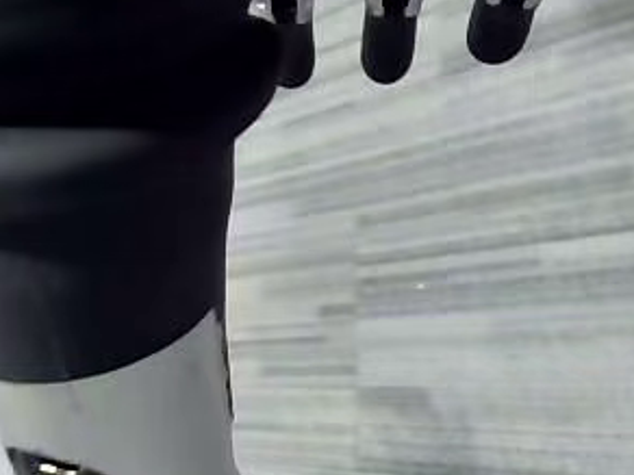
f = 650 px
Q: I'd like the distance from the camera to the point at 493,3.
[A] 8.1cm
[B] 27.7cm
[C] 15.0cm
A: [C]
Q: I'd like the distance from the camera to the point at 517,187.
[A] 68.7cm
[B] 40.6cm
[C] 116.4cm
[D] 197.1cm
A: [A]
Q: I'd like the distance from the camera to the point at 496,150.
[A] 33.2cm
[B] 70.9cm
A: [B]
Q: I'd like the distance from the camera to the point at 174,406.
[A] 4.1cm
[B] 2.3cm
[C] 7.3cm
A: [C]
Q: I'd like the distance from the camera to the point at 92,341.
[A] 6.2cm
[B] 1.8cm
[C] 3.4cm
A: [A]
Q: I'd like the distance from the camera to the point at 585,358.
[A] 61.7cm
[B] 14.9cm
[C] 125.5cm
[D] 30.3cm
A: [A]
